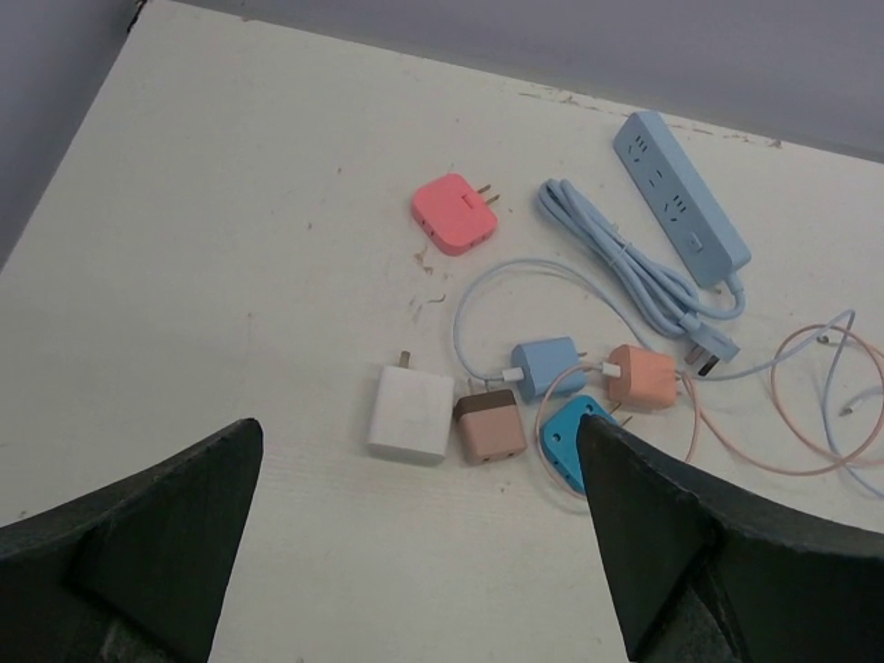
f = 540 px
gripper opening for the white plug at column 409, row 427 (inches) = 2.0
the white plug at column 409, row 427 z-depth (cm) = 35.5
